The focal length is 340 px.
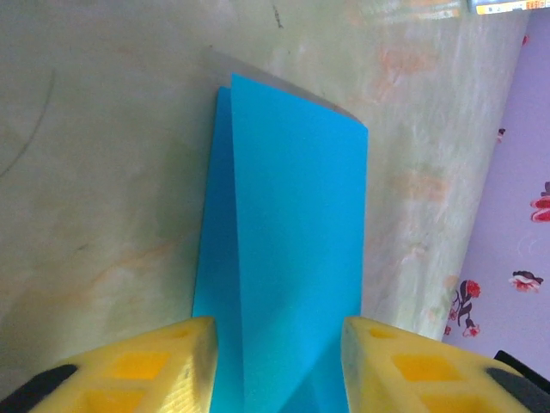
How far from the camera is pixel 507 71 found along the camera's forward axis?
0.502 m

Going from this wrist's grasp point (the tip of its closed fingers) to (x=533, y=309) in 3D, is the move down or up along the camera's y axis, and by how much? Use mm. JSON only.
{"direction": "down", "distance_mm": 143}

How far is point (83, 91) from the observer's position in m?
0.065

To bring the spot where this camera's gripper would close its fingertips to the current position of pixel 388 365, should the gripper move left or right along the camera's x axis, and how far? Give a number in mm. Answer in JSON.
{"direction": "right", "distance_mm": 21}

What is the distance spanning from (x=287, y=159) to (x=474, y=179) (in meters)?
0.470

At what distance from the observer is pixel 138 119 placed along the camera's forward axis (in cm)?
7.5

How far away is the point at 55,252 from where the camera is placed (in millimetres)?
67

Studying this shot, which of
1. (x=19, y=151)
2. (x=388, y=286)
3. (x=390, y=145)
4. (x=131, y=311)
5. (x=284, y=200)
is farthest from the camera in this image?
(x=388, y=286)

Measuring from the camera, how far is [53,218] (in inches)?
2.58

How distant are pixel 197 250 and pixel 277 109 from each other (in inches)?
1.90

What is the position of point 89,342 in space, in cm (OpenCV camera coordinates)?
(-4.3, 3.1, 7.7)

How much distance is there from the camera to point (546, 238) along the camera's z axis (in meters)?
0.559

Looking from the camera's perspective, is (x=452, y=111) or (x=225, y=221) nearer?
(x=225, y=221)

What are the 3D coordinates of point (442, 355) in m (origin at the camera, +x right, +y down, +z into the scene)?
(0.035, 0.031, 0.070)

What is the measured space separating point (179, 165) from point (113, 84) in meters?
0.024

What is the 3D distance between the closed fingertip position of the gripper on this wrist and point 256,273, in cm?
1.5

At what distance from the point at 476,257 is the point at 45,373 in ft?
2.284

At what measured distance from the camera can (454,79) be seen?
0.276 meters

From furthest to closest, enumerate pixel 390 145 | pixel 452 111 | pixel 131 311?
pixel 452 111
pixel 390 145
pixel 131 311

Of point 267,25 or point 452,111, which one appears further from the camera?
point 452,111

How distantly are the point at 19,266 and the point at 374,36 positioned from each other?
156 mm

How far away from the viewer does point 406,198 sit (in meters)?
0.244

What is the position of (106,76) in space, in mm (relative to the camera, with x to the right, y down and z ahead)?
(-34, -26, 67)

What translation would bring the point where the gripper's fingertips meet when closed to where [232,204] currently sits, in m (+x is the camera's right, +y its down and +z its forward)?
(-0.013, -0.030, 0.002)

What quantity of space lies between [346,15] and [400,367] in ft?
0.406

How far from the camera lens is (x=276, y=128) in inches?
4.09

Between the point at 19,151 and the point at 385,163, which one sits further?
the point at 385,163
